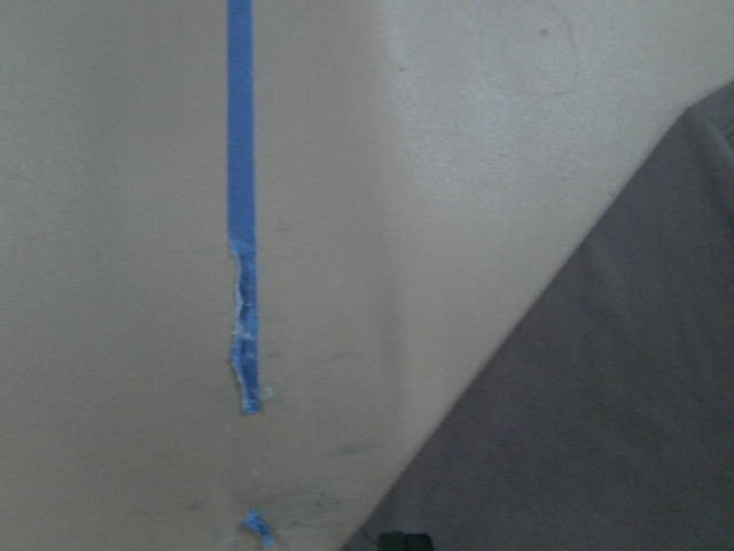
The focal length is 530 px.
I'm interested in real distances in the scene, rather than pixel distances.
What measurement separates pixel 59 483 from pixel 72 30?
170 mm

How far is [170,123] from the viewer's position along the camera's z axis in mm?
202

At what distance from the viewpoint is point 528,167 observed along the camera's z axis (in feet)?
0.663

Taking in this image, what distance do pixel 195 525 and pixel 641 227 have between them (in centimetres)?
18.6

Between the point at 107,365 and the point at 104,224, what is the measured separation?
0.167 ft

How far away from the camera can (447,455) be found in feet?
0.580

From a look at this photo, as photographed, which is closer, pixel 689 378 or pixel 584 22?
pixel 689 378

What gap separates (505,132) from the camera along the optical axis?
8.07 inches

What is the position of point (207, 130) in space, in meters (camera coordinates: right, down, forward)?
(-0.061, -0.056, 0.202)

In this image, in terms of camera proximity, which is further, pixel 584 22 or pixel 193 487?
pixel 584 22

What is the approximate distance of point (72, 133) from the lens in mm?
200

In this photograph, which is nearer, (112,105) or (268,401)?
(268,401)

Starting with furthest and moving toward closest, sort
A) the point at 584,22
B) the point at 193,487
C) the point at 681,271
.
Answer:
1. the point at 584,22
2. the point at 681,271
3. the point at 193,487

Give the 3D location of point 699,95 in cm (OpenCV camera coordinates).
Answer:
(13.2, -7.3, 21.1)

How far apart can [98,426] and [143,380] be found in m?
0.020

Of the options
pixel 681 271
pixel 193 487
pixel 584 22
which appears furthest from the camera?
pixel 584 22

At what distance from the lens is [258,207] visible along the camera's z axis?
7.70 inches

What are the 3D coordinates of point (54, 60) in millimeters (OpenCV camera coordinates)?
(-122, -85, 207)

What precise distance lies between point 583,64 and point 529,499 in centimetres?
16.6

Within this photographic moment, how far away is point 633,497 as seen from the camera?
17.5 centimetres

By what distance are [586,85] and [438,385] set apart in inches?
5.19

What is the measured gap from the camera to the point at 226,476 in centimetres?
17.4

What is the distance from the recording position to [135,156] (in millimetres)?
199
